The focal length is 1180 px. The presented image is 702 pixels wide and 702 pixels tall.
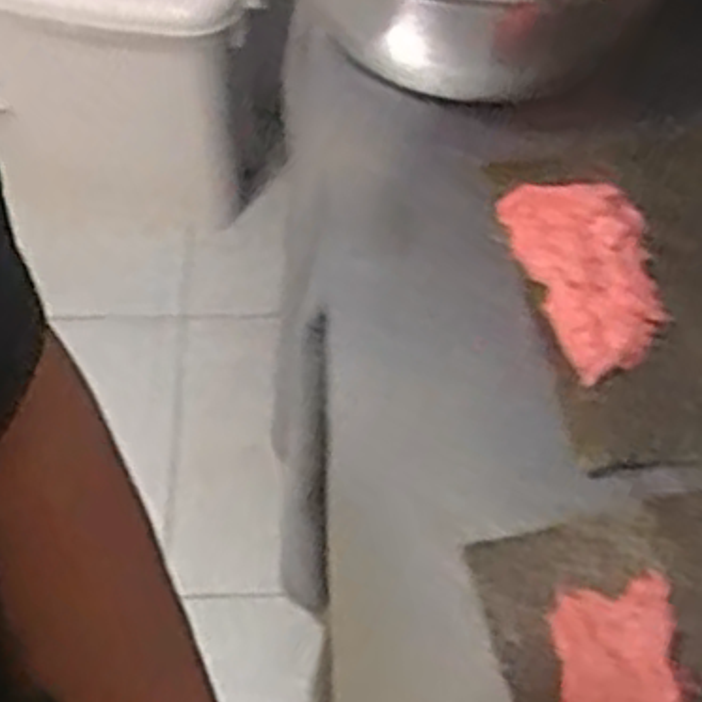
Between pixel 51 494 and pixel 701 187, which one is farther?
pixel 701 187

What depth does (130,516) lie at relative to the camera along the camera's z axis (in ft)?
1.323

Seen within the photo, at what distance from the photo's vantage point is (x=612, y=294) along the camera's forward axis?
1.946ft

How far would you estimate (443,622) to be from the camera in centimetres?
52.0

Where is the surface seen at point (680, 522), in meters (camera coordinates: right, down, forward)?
(0.148, 0.077, 0.541)

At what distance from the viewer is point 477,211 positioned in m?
0.655

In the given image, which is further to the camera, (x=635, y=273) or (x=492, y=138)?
(x=492, y=138)

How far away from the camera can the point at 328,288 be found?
65.6 cm

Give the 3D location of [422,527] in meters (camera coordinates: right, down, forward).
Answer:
(0.033, 0.080, 0.546)

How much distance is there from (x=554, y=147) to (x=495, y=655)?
30.2 cm

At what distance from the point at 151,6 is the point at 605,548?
1.050 m

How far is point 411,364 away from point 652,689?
0.199 m

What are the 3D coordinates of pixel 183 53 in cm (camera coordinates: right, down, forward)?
(-20.5, -36.3, 141.8)

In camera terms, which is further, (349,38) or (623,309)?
(349,38)

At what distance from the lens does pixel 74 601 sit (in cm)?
39.2

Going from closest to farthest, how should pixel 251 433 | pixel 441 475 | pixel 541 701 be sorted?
pixel 541 701 < pixel 441 475 < pixel 251 433

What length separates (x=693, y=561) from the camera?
0.532m

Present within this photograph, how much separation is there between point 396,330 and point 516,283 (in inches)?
2.69

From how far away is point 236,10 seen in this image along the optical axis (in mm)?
1323

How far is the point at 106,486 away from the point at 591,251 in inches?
12.09

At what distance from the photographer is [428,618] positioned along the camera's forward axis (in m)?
0.522

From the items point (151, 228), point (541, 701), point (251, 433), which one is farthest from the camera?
point (151, 228)

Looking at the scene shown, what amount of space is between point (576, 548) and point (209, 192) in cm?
111.9
